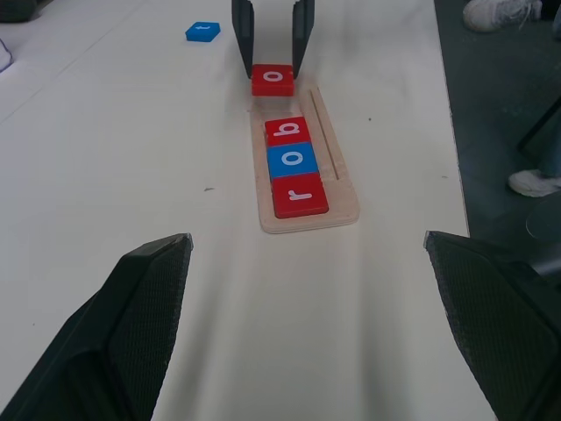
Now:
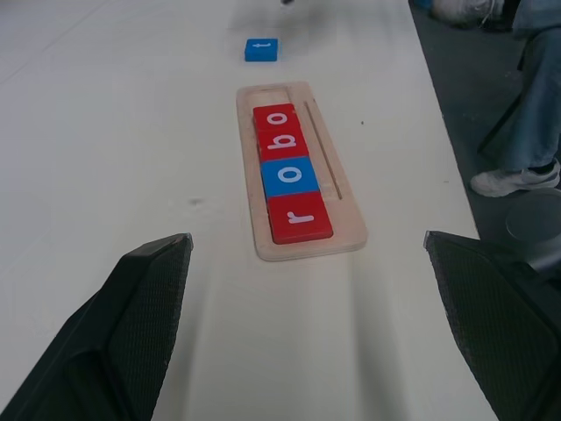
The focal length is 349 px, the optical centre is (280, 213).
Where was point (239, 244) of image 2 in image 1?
[244, 218]
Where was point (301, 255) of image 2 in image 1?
[297, 228]
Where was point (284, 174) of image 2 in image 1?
[287, 158]
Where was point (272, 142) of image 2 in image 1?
[277, 130]
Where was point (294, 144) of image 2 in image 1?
[297, 131]
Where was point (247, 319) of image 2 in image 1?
[245, 281]
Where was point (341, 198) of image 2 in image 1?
[338, 179]
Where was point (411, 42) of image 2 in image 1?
[424, 34]
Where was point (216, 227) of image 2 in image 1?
[224, 204]
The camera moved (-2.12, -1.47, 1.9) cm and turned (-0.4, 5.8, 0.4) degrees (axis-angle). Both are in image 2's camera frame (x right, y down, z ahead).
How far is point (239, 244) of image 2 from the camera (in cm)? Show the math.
Same point in image 1: (244, 218)
Lens distortion: small
Without the rotation = (244, 218) rotated by (0.4, -5.8, -0.4) degrees = (208, 216)
Disparity in x = 208 − 239 = -31 px
Pixels from centre = 208 − 280 = -72 px
Depth = (focal length × move right − pixels from centre × move ahead) / disparity = (349 × (-2.12) − (-72) × 1.9) / (-31) = (-739.88 − (-136.8)) / (-31) = -603.08 / (-31) = 19.5 cm
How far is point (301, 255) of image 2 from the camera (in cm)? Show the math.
Same point in image 1: (297, 228)
Lens distortion: small
Without the rotation = (297, 228) rotated by (0.4, -5.8, -0.4) degrees = (262, 226)
Disparity in x = 262 − 301 = -39 px
Pixels from centre = 262 − 280 = -18 px
Depth = (focal length × move right − pixels from centre × move ahead) / disparity = (349 × (-2.12) − (-18) × 1.9) / (-39) = (-739.88 − (-34.2)) / (-39) = -705.68 / (-39) = 18.1 cm
